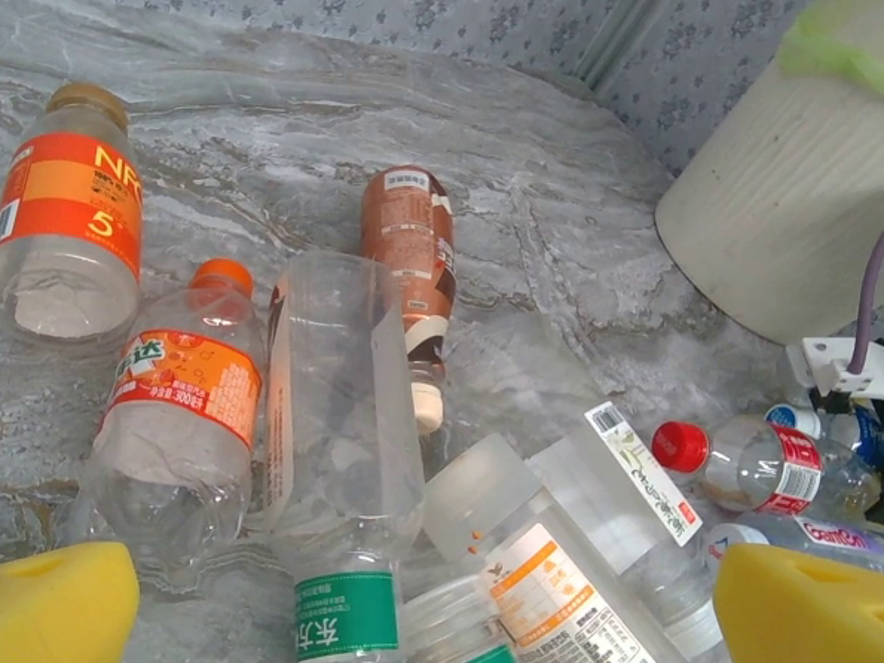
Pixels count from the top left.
Specify the displacement of the fingertips to the orange label at (73, 186), resolved along the gripper's left-right, up-down and forward-back axes.
Answer:
About 0.149 meters to the left, 0.031 meters up and 0.183 meters forward.
Specify the displacement of the fingertips to the tan cap at (76, 92), resolved along the gripper's left-right, up-down and forward-back axes.
Answer:
About 0.187 meters to the left, 0.066 meters up and 0.271 meters forward.
Is the white label at (661, 494) beyond where the jaws end up after a 0.3 meters advance along their pointing direction? Yes or no?
Answer:
No
Need to know: does aligning with the white label at (661, 494) require a leftward move of the jaws? Yes or no?
Answer:
No
